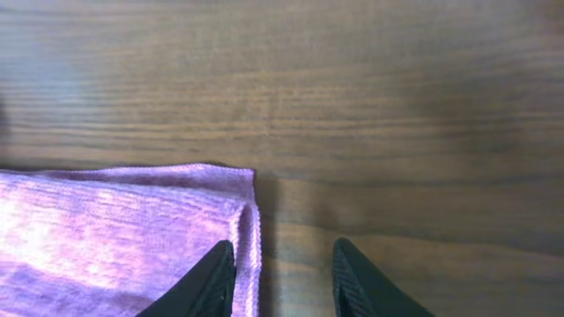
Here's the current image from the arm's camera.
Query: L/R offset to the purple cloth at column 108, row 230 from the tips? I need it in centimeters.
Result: left 8.8
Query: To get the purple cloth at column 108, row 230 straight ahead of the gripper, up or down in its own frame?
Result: down
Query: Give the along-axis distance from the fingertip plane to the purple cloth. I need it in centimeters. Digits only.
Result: 4.5
